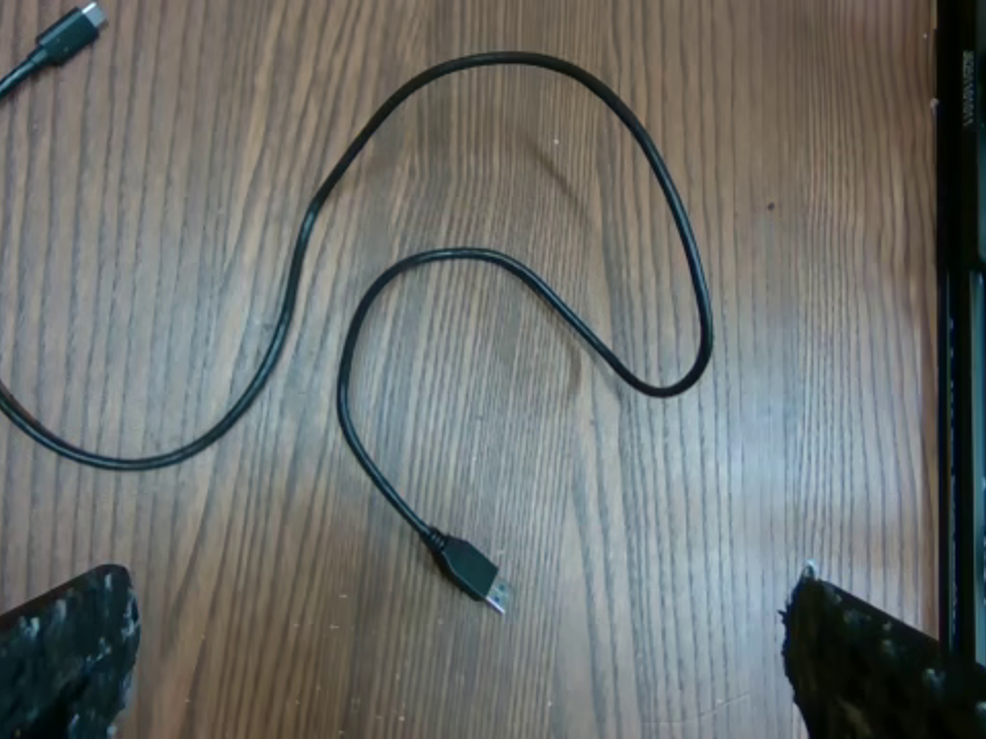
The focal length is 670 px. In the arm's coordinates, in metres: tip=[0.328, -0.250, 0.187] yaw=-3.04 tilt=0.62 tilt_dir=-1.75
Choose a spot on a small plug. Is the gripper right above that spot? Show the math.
Small plug: pixel (467, 567)
Spot straight below the gripper: (379, 509)
Error right in the image ≈ 0.036 m
Error up in the image ≈ -0.023 m
Image right, in the arm's axes = (cos(yaw), sin(yaw)) = (cos(-3.04), sin(-3.04)) = (-0.995, -0.101)
Image up, in the arm's axes = (-sin(yaw), cos(yaw)) = (0.101, -0.995)
Move = error right × image right + error up × image up = 0.036 × (-0.995, -0.101) + (-0.023) × (0.101, -0.995) = (-0.038, 0.019) m
Target = tip + move = (0.328, -0.250) + (-0.038, 0.019) = (0.290, -0.231) m
Distance to move = √((-0.038)² + 0.019²) = 0.042 m
Lined up (within 0.02 m)? 0.042 ≥ 0.02, so no
